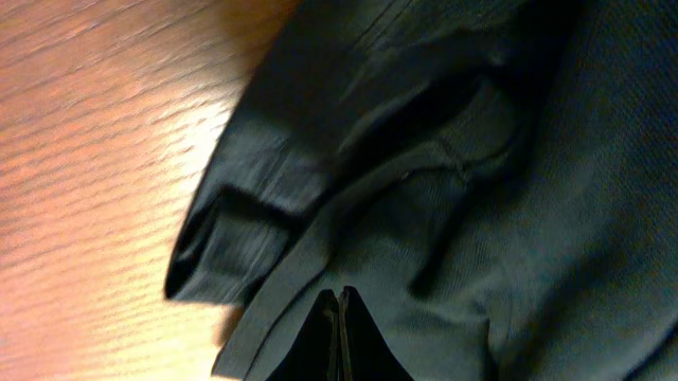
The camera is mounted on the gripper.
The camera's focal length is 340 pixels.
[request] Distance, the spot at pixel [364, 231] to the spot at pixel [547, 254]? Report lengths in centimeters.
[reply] 5.4 cm.
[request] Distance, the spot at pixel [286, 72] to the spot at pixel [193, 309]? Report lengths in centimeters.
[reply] 10.3 cm.
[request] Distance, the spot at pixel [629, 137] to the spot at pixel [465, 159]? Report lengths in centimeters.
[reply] 3.7 cm.
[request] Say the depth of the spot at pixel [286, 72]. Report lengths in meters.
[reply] 0.087 m.
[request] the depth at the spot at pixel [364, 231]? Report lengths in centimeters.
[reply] 10.3 cm.
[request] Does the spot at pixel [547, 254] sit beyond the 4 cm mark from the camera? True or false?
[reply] True.
